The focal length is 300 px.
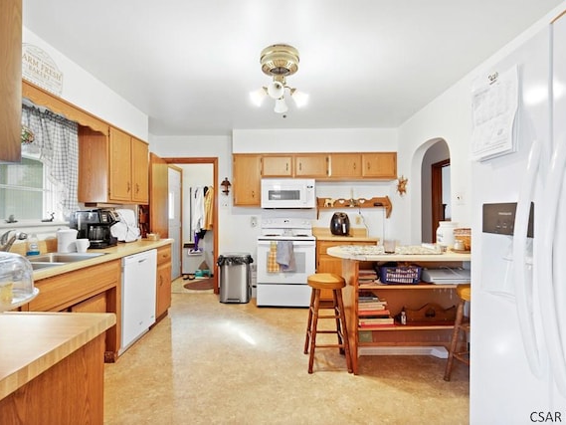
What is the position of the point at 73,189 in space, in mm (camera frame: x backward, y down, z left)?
(-2699, -207, 1906)

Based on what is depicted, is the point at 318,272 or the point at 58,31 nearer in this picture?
the point at 58,31

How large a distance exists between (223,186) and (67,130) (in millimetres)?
2139

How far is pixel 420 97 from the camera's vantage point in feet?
10.2

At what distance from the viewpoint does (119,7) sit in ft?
5.56

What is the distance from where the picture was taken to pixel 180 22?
6.04 ft

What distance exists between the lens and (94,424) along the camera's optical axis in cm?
88

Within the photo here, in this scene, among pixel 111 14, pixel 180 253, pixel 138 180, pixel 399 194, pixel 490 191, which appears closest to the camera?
pixel 490 191

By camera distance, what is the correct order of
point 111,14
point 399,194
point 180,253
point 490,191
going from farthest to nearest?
point 180,253
point 399,194
point 111,14
point 490,191

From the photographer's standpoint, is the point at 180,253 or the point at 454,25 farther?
the point at 180,253

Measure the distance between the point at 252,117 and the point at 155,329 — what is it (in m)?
2.61

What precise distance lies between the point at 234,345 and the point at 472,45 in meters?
3.00

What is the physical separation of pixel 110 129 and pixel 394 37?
8.39ft

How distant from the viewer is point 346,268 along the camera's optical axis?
2.49m

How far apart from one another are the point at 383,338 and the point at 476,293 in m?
1.43

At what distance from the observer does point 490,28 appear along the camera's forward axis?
195 centimetres

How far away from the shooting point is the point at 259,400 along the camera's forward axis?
192 cm

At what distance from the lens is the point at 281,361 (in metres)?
2.41

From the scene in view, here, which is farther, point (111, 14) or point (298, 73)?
point (298, 73)

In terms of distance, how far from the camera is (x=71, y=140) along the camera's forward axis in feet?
8.76

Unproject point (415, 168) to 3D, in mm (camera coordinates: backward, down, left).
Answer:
(-3778, -542, -1634)

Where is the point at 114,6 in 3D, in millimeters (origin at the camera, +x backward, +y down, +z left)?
(-1687, -1164, 952)

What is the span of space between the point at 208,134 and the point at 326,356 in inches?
134
